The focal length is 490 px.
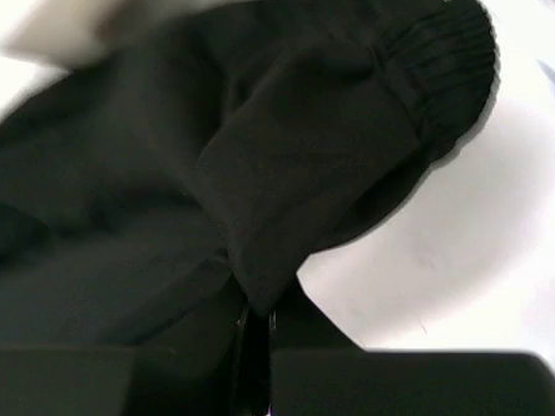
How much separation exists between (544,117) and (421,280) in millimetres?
149

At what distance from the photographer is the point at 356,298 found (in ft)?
1.300

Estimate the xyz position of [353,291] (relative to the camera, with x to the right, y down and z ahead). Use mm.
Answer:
(62, 67, 396)

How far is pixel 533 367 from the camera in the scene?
0.108 ft

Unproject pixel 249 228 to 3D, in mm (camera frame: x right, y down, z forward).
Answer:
(-7, 5, 121)

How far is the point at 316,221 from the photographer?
0.127 meters

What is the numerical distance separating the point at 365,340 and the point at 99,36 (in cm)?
32.4

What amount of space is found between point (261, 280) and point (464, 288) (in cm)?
30.1

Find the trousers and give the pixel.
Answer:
(263,161)

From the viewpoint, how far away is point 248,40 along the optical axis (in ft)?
0.687

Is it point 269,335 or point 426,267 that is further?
point 426,267

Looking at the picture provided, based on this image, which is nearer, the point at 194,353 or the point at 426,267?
the point at 194,353

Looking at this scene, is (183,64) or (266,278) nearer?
(266,278)

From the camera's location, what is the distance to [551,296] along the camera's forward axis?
356 millimetres

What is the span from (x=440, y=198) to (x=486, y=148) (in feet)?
0.162

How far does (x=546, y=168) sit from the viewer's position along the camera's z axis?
0.347m

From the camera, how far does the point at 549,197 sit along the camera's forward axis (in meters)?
0.349

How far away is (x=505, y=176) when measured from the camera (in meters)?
0.355
